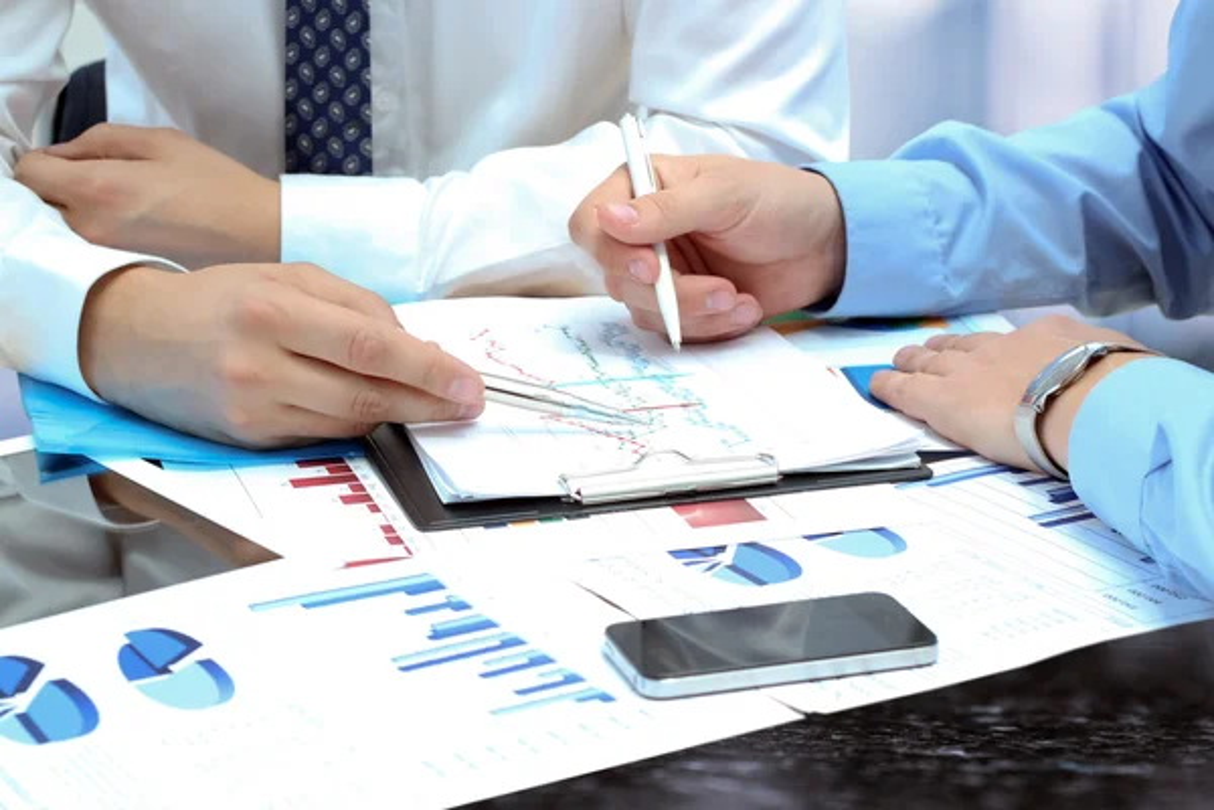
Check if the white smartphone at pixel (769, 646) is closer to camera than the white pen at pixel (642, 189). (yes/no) yes
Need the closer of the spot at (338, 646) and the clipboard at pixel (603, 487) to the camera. the spot at (338, 646)
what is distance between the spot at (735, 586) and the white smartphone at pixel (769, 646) 5.9 centimeters
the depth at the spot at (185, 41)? 123.4 centimeters
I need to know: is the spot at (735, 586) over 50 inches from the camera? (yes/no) no
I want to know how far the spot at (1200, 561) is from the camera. 77.3 centimeters
